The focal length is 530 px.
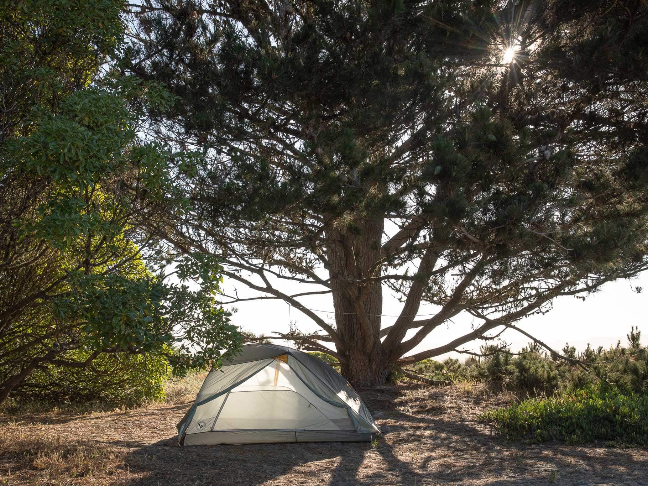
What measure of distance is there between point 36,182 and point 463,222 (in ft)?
15.7

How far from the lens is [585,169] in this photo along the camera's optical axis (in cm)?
787

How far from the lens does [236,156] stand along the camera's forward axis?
717 centimetres

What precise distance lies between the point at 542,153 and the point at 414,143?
178cm

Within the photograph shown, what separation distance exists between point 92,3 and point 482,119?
430 cm

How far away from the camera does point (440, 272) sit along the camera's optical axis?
746 cm

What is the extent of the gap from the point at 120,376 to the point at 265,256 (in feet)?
14.0

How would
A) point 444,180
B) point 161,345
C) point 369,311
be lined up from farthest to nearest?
point 369,311 → point 444,180 → point 161,345

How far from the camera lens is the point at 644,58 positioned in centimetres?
645

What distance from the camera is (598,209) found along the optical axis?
7.57 meters

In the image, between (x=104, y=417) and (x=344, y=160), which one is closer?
(x=344, y=160)

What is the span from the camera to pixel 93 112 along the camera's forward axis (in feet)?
15.3

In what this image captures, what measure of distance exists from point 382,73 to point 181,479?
17.7 feet

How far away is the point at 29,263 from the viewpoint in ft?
20.1

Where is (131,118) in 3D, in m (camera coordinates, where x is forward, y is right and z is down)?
(5.15, -1.89, -1.22)

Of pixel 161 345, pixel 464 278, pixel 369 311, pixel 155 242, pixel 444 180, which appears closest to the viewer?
pixel 161 345

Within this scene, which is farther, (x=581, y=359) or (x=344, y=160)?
(x=581, y=359)

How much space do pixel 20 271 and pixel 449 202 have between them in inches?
269

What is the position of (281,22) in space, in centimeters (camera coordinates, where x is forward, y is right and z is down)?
(761, -62, -320)

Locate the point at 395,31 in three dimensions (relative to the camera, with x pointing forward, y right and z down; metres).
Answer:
(7.17, 0.97, -2.88)

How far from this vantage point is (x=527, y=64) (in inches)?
305

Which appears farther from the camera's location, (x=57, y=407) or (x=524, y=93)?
(x=57, y=407)

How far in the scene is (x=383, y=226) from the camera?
1031 centimetres
